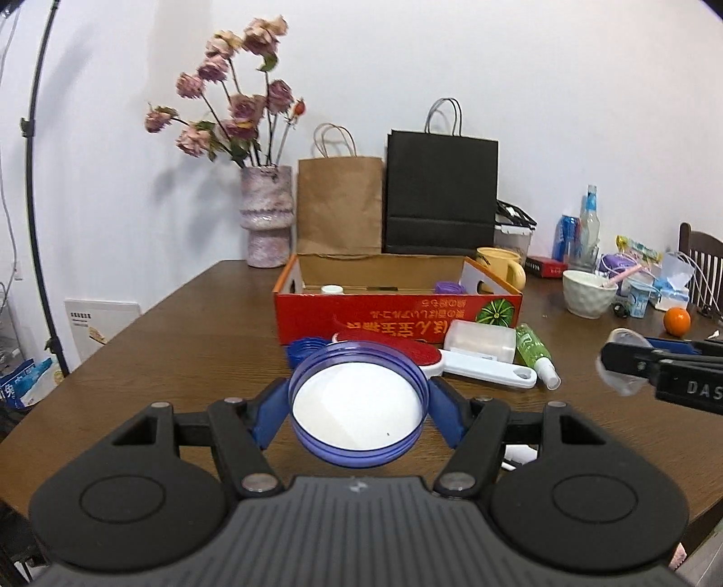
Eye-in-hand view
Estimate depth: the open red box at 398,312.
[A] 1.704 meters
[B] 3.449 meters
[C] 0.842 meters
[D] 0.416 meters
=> [D] 0.416 meters
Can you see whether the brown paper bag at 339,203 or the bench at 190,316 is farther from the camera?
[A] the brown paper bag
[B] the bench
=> [A] the brown paper bag
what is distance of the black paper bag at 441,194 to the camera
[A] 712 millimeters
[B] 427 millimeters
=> [A] 712 millimeters
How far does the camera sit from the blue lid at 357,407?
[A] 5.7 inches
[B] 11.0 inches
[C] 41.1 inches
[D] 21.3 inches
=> [A] 5.7 inches
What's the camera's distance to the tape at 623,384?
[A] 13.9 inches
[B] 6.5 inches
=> [B] 6.5 inches
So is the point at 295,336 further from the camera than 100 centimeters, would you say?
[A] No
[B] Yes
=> [A] No
